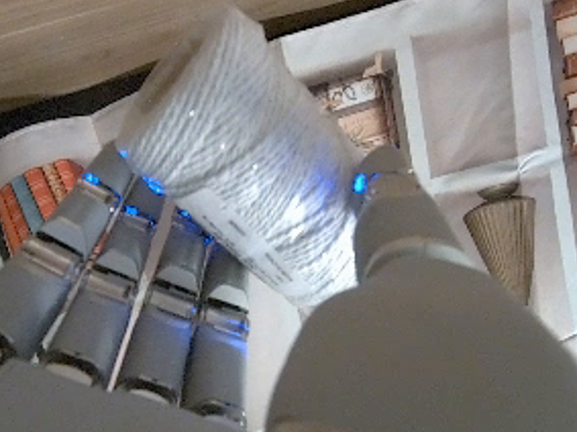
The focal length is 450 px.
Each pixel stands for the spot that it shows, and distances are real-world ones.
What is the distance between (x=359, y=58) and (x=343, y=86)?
32 millimetres

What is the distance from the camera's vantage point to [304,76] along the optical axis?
1.708 feet

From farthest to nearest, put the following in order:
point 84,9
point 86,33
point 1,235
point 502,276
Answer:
point 502,276 > point 1,235 > point 86,33 > point 84,9

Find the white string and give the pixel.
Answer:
(247,162)

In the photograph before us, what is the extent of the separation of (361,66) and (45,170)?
0.361m

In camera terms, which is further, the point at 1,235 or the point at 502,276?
the point at 502,276

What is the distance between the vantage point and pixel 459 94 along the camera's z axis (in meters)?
0.554

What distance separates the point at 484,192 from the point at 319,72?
0.229 meters

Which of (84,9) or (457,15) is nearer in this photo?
(84,9)

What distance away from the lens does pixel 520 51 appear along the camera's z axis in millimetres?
556

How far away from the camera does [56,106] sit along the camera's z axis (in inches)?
20.62

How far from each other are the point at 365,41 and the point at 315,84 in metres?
0.069

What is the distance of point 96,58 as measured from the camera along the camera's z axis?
463mm

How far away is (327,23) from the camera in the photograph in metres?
0.542

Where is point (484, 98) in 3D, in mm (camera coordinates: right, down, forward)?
(210, -114, 555)

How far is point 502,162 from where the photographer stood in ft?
1.833

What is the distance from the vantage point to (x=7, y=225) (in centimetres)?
46.5

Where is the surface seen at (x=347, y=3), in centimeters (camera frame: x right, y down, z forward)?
(5.9, -20.9, 54.0)
